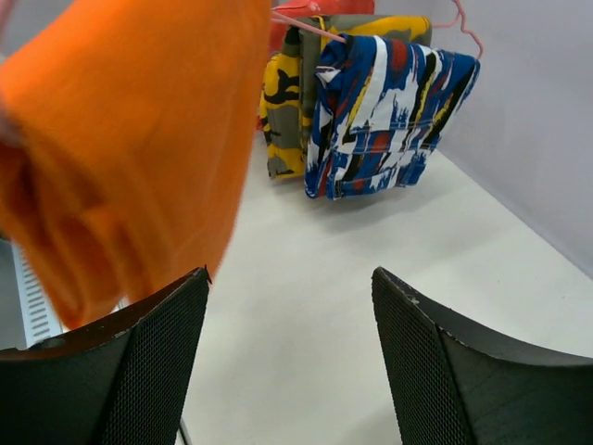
Q: With the gripper not moving, is it right or left that the blue patterned garment @ (392, 95) must go in the image to align with it?
A: Left.
Q: Across the image, toward the cloth @ (289, 93), which way does the blue patterned garment @ (392, 95) need to go? Left or right?
A: Left.
Q: Would a 20 inches advance along the gripper axis leave the fingertips short of the level of the blue patterned garment @ (392, 95)? Return a boolean.
A: False
Q: Picture the gripper moving 6.5 inches forward the way it points: would its fingertips end up past the cloth @ (289, 93)? Return a boolean.
A: False
